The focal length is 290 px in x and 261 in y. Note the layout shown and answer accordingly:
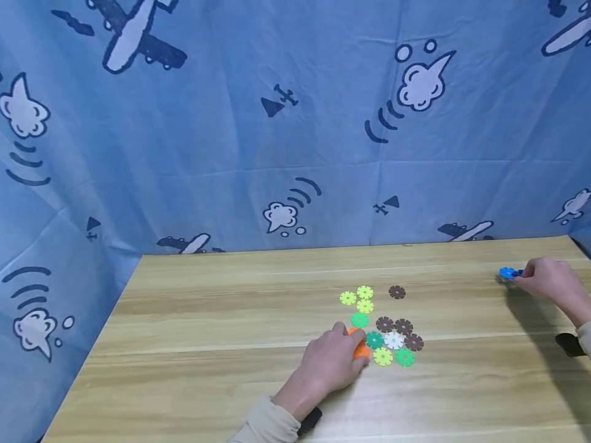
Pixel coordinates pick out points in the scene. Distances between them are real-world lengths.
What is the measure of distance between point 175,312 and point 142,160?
321 mm

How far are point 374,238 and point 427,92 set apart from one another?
34.5 centimetres

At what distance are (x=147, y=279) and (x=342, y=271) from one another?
0.425m

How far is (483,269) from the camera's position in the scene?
0.590m

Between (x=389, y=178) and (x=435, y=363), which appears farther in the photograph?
(x=389, y=178)

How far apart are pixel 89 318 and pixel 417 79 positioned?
740 millimetres

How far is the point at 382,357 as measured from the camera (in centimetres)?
48.3

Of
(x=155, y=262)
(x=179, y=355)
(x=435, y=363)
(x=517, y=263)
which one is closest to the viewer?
(x=435, y=363)

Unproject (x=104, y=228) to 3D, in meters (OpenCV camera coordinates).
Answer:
(-0.399, 0.016, 0.659)

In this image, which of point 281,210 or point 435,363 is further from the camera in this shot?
point 281,210

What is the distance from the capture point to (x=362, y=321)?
1.762 ft

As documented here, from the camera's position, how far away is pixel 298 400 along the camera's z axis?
1.180 ft

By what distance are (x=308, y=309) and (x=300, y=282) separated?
73mm

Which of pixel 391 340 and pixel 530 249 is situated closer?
pixel 391 340

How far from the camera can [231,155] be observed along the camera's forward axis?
0.541 meters

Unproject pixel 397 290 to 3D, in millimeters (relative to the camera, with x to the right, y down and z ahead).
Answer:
(206, 155, 577)

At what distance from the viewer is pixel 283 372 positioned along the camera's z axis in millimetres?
487

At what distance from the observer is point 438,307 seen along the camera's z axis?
54.1 centimetres

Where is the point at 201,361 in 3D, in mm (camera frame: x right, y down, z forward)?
(-157, 263, 517)

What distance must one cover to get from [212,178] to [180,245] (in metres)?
0.215

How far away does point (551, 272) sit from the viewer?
1.433 feet

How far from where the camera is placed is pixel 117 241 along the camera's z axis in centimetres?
70.2

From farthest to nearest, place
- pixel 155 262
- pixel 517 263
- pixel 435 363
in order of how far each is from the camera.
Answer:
1. pixel 155 262
2. pixel 517 263
3. pixel 435 363
